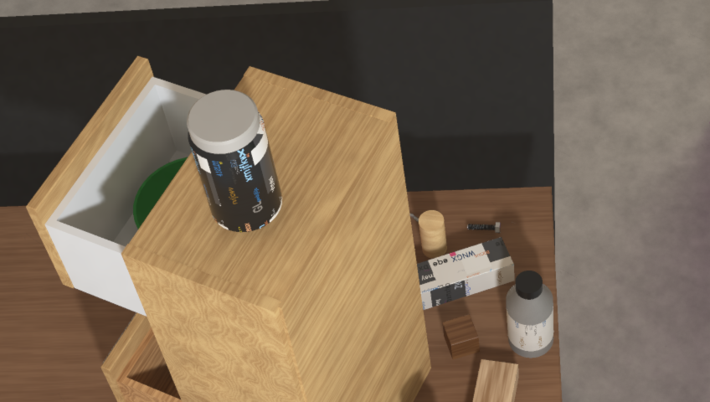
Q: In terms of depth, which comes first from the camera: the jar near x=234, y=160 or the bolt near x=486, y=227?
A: The jar is closest.
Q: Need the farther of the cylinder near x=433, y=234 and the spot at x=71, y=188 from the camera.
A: I'd go with the cylinder near x=433, y=234.
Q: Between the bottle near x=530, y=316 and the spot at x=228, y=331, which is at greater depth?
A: The bottle near x=530, y=316 is further away.
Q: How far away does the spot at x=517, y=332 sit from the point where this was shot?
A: Maybe 5.6 feet.
